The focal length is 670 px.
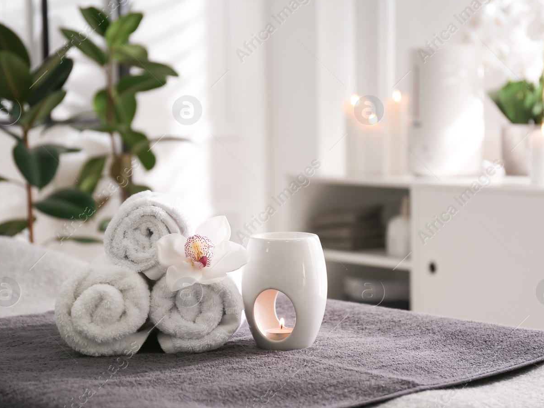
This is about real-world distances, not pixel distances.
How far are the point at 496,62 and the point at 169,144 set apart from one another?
1.15 metres

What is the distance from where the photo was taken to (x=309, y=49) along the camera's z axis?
8.38 ft

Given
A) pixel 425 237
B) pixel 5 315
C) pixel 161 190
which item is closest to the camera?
pixel 5 315

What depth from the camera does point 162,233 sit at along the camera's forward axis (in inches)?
32.7

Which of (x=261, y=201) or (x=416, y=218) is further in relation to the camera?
(x=261, y=201)

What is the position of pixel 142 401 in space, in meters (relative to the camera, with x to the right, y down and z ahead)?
(-0.12, 0.19, 0.63)

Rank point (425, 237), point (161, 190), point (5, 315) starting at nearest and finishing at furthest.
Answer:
point (5, 315)
point (425, 237)
point (161, 190)

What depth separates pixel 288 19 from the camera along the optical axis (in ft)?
8.57

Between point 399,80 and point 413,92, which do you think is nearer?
point 413,92

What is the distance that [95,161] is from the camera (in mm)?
2058

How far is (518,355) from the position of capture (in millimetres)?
794

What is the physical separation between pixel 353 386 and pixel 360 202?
173cm

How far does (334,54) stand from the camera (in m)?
2.57

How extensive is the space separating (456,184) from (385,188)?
1.56 feet

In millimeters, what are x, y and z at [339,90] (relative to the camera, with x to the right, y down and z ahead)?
(266, -445, 2627)

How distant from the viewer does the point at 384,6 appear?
2.52 m

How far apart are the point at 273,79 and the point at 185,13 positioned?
1.50 feet

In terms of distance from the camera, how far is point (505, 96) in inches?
79.9

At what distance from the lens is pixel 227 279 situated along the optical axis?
0.82 m

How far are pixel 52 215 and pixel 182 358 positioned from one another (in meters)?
1.10

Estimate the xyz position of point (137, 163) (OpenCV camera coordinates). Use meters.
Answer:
(-0.46, -0.14, 2.29)

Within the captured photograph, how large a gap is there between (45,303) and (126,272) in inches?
15.9

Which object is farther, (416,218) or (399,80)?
(399,80)
